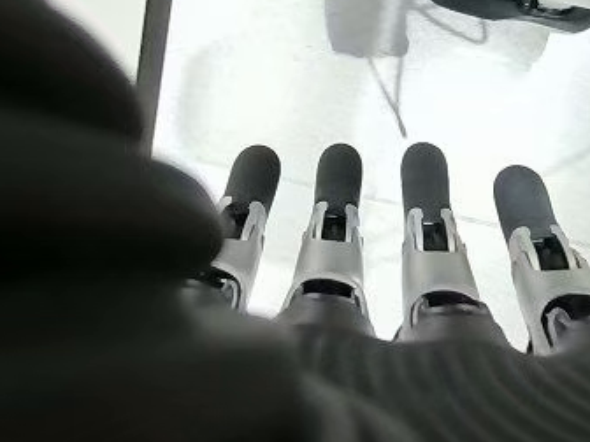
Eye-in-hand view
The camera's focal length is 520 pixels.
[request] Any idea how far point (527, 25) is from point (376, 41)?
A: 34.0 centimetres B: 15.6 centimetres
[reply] B
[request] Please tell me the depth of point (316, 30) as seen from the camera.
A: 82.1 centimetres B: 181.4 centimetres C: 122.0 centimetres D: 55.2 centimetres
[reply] D
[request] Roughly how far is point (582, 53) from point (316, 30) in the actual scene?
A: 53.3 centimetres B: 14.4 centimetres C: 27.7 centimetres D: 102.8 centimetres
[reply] C
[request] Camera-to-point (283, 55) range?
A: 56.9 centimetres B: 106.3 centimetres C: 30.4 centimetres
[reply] A
